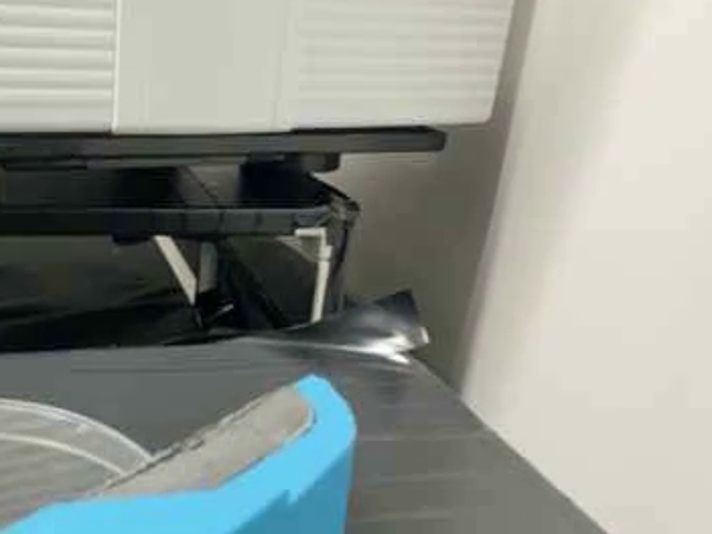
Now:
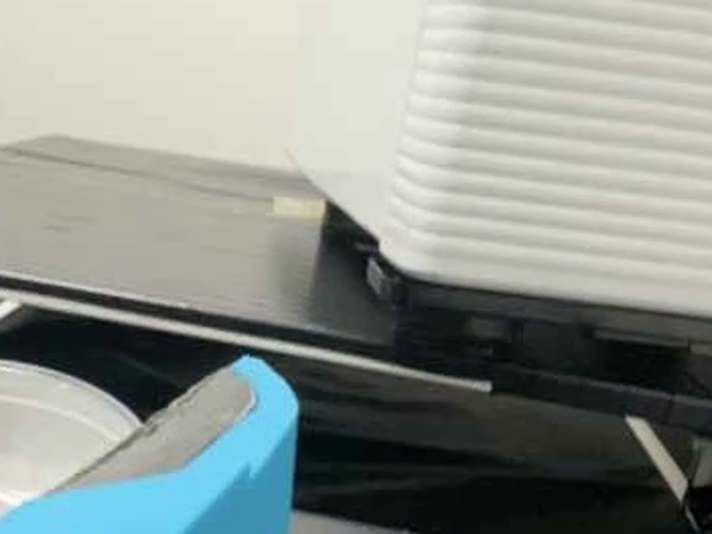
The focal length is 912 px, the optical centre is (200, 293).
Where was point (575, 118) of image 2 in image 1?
out of view
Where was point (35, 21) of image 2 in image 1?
out of view
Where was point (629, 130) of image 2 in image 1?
out of view
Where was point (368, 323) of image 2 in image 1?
out of view
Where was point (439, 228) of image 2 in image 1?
out of view
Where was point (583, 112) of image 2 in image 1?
out of view
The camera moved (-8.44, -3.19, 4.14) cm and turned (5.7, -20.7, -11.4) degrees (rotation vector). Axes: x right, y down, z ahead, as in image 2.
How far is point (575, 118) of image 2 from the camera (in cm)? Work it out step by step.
Same point in image 1: out of view, so can't triangulate
Estimated depth ≈ 29.4 cm
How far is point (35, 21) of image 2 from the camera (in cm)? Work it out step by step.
Same point in image 1: out of view, so can't triangulate
Estimated depth ≈ 95.8 cm
